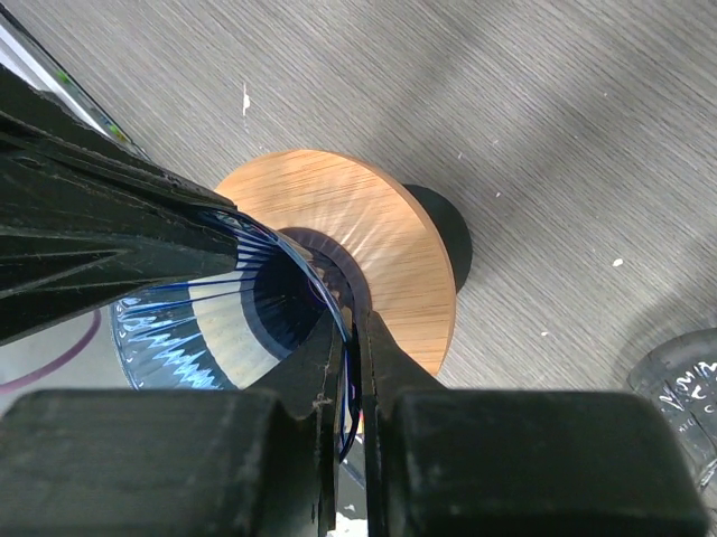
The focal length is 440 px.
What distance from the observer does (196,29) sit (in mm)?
330

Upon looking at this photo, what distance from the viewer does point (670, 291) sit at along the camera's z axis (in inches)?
9.78

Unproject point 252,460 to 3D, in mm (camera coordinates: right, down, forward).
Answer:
(-10, 18, 40)

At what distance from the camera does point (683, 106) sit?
0.227m

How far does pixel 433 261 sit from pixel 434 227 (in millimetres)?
13

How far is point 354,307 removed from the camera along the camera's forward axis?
0.530 feet

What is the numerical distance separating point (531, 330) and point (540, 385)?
3.9 centimetres

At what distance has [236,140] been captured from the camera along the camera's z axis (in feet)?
1.110

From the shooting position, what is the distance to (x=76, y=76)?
0.387 m

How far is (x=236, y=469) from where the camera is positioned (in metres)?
0.037

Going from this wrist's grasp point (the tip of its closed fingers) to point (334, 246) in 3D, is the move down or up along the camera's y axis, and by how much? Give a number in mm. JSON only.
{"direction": "up", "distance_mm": 26}

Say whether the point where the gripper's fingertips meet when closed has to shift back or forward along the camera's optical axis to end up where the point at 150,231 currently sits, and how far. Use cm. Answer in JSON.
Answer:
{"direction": "back", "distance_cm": 3.9}

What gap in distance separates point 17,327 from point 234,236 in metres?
0.063

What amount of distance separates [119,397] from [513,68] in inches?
10.85

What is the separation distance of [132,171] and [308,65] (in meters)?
0.225

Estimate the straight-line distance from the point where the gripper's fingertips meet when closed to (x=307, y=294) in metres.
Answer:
0.048

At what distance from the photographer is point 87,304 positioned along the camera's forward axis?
0.127 metres

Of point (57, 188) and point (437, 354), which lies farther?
point (437, 354)

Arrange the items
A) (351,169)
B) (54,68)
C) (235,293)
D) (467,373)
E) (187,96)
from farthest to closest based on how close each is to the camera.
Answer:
(54,68) → (187,96) → (467,373) → (235,293) → (351,169)

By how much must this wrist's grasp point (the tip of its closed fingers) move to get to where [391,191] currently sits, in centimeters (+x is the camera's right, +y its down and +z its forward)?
(1.3, -4.4, 0.1)

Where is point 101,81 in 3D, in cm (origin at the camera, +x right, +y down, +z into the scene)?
(-22.6, -16.3, 37.8)

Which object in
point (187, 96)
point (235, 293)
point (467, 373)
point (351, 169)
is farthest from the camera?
point (187, 96)

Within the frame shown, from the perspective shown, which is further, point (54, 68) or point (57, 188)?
point (54, 68)

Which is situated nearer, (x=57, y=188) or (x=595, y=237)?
(x=57, y=188)

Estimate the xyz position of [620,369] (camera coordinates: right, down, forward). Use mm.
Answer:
(161, 63, 268)

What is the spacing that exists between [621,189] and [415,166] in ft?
0.400

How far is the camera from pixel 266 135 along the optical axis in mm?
327
